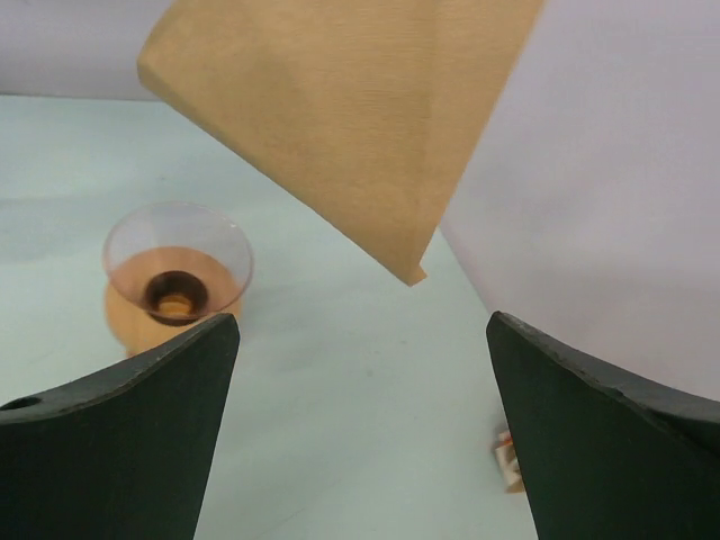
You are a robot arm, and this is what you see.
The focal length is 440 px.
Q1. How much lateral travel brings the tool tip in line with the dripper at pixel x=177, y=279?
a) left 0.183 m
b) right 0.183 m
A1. a) left 0.183 m

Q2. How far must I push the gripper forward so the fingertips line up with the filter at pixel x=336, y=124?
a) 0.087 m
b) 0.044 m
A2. b) 0.044 m

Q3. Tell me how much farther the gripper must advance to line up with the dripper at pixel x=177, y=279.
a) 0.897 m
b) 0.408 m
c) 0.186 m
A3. c) 0.186 m

